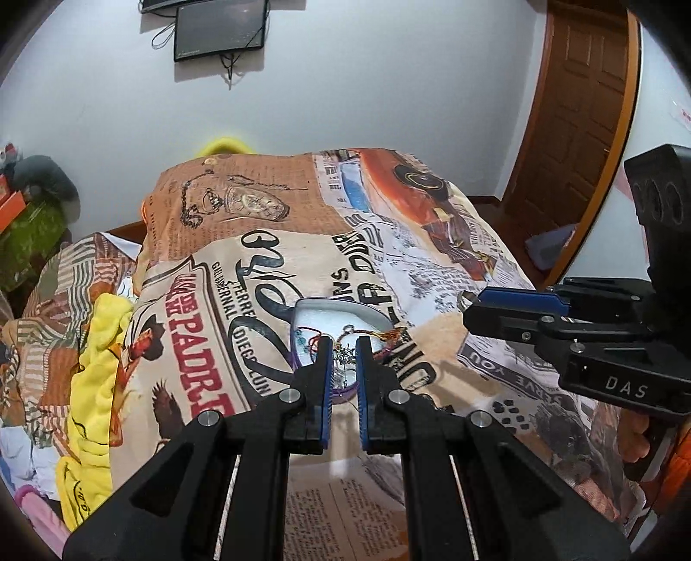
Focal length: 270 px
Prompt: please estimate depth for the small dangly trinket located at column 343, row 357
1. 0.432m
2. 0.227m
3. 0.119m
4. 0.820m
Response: 2.

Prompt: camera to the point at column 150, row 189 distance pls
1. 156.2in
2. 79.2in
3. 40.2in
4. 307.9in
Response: 3.

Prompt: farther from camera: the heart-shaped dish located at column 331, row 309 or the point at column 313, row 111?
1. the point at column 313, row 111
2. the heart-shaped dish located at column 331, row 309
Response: 1.

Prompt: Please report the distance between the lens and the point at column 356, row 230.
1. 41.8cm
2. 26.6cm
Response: 1.

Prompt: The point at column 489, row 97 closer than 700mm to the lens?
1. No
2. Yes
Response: 1.

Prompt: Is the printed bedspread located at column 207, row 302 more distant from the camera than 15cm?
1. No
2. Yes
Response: 2.

